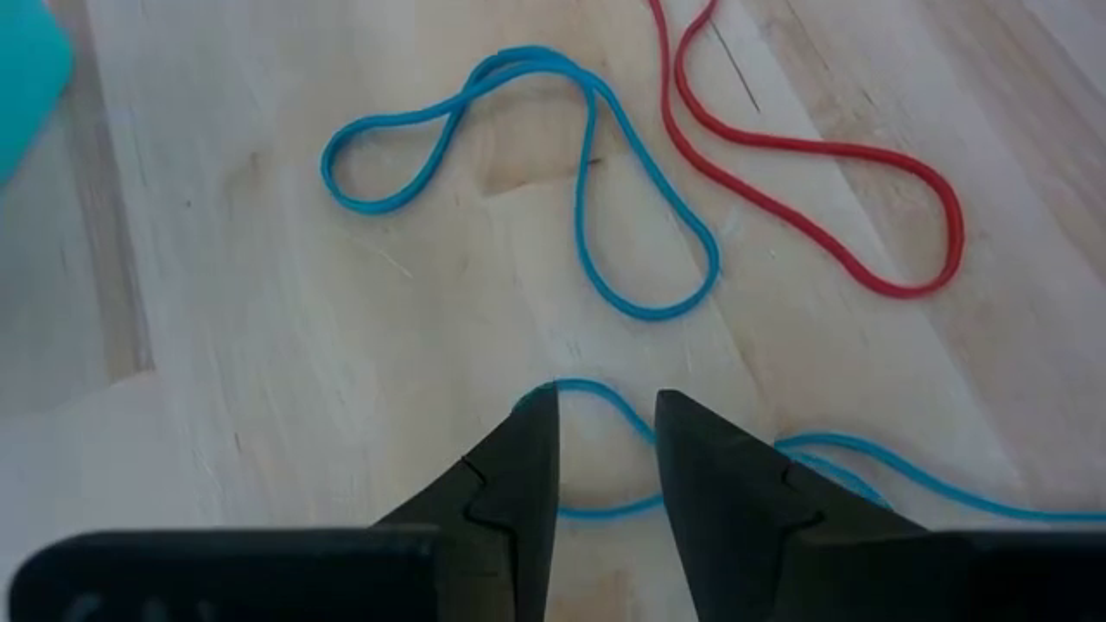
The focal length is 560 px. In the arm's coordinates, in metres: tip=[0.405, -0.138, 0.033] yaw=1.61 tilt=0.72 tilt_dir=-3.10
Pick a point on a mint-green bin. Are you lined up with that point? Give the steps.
Mint-green bin: at (37, 52)
Going straight down, the gripper lands at: (604, 430)
Offset right in the image ~ -0.145 m
Offset up in the image ~ 0.095 m
Image right, in the arm's axes = (cos(yaw), sin(yaw)) = (cos(1.61), sin(1.61)) = (-0.039, 0.999)
Image up, in the arm's axes = (-sin(yaw), cos(yaw)) = (-0.999, -0.039)
Move = offset right * image right + offset up * image up = -0.145 * (-0.039, 0.999) + 0.095 * (-0.999, -0.039) = (-0.089, -0.149) m
Target = tip + move = (0.405, -0.138) + (-0.089, -0.149) = (0.316, -0.287) m
Length of the move = sqrt((-0.089)**2 + (-0.149)**2) = 0.174 m
Lined up (within 0.02 m)? 0.174 >= 0.02, so no
